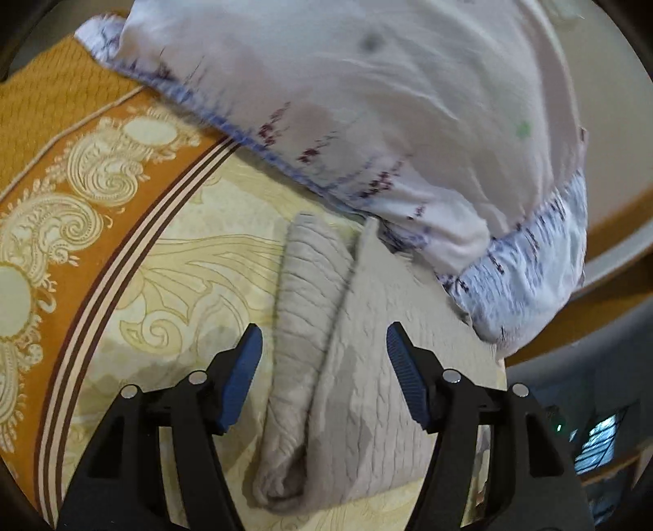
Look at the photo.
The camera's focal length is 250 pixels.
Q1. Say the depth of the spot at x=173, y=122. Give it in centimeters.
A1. 14.5 centimeters

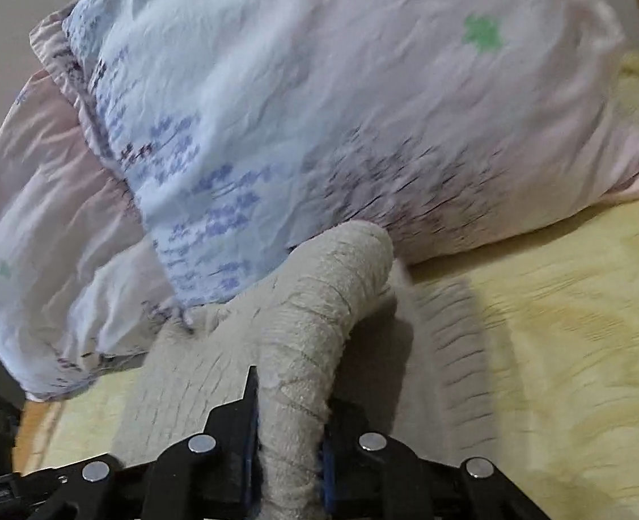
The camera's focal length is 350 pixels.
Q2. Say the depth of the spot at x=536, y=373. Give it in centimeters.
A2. 14.9 centimeters

